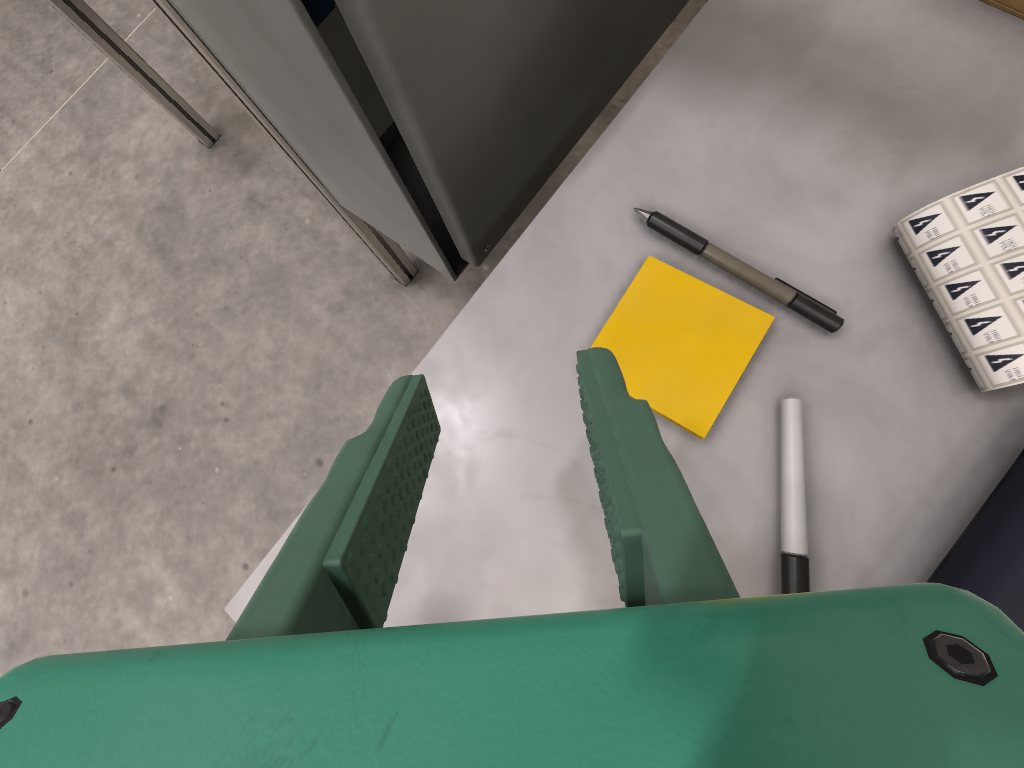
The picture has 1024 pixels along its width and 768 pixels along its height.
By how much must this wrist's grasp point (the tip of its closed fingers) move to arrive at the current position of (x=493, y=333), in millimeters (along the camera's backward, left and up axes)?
(-141, 10, 31)

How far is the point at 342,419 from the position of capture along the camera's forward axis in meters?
0.760

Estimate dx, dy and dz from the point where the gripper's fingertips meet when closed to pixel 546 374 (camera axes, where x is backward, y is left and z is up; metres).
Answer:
(-0.130, -0.024, 0.004)

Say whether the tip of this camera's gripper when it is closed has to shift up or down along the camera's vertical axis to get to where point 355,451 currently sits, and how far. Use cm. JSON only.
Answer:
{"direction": "down", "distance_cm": 1.8}

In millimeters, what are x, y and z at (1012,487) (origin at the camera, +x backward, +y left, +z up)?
(-213, -247, -51)

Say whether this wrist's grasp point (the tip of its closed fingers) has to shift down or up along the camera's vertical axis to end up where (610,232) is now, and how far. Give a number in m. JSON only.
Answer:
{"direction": "up", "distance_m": 0.100}

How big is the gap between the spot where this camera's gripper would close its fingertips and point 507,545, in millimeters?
148

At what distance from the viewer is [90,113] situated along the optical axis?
1.008 meters

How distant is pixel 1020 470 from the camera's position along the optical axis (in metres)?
0.216

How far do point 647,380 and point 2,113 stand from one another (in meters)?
1.673

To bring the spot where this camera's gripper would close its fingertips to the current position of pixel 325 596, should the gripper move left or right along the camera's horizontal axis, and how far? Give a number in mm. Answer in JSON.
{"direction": "left", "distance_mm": 30}

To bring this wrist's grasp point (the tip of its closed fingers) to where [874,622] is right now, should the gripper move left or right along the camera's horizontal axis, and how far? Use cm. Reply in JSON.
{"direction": "right", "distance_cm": 3.5}

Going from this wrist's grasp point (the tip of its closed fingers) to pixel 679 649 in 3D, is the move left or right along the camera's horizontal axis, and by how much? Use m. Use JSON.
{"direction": "right", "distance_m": 0.018}

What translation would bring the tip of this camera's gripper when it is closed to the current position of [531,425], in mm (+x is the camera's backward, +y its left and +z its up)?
(-124, -14, -28)

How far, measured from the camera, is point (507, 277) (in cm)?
29.4

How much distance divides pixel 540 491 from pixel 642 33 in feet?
1.627

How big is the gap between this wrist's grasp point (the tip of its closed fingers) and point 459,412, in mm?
138

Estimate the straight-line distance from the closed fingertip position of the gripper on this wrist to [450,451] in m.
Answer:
0.140

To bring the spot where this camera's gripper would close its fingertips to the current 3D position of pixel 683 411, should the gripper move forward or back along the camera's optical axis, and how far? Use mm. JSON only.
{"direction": "forward", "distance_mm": 107}

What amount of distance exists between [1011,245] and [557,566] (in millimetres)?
290
